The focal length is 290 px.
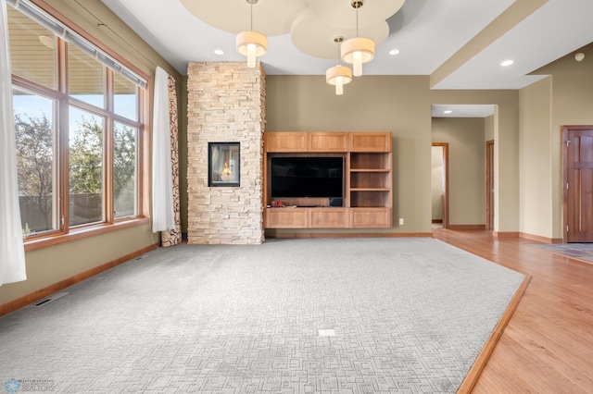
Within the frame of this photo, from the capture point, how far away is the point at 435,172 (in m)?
8.38

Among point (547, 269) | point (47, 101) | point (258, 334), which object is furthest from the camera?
point (547, 269)

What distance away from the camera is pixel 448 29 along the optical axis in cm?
422

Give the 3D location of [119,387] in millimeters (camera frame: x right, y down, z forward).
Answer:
(-903, 979, 1460)

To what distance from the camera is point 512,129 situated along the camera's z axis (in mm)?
6102

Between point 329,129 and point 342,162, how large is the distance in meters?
0.79

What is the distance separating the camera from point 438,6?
3660 millimetres

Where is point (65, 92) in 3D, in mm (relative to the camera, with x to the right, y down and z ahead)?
(-2480, -1128, 3061)

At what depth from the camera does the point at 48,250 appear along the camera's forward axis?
2.83 m

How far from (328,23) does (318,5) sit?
337mm

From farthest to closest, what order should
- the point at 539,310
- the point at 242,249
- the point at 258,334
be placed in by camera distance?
the point at 242,249 → the point at 539,310 → the point at 258,334

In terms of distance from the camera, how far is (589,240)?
17.6 ft

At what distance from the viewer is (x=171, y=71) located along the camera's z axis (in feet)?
18.4

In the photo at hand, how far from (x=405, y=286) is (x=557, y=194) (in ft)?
15.0

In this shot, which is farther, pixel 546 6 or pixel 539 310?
pixel 546 6

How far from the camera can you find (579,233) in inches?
211

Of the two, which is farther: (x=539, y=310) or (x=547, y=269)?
(x=547, y=269)

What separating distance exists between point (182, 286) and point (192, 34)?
12.3ft

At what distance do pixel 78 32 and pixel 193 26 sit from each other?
4.97 ft

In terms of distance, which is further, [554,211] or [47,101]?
[554,211]

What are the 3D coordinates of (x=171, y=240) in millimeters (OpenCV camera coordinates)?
(-2245, 793, 5141)

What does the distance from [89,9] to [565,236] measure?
27.2ft

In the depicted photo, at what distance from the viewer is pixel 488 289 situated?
290cm
